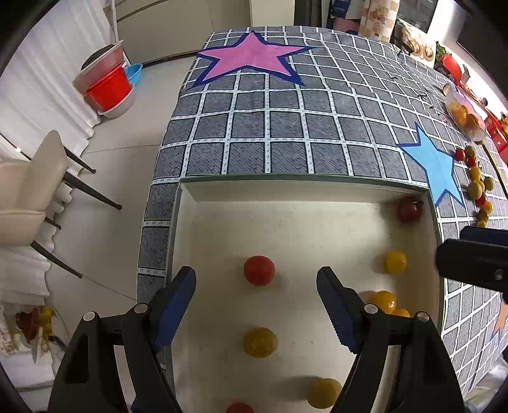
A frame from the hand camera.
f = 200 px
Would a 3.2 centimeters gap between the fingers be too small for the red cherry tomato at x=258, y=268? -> no
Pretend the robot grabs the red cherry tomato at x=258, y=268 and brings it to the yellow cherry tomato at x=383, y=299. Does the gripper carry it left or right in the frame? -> right
